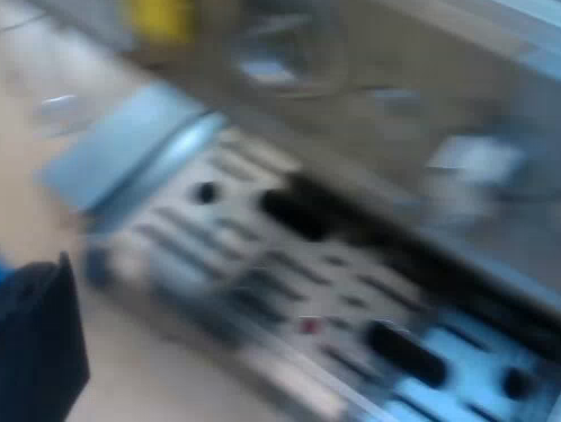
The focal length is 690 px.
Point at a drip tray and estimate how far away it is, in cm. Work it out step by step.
Location: (305, 302)
Edges: (282, 392), (384, 247)
Apparent size = sqrt((384 - 282)^2 + (392 - 247)^2) = 177 px
True size ≈ 10.1 cm
Depth = focal length * true size / apparent size = 690 * 10.1 / 177 = 39.4 cm
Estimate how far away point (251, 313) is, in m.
0.39
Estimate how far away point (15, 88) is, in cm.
58.6
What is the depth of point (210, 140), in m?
0.47
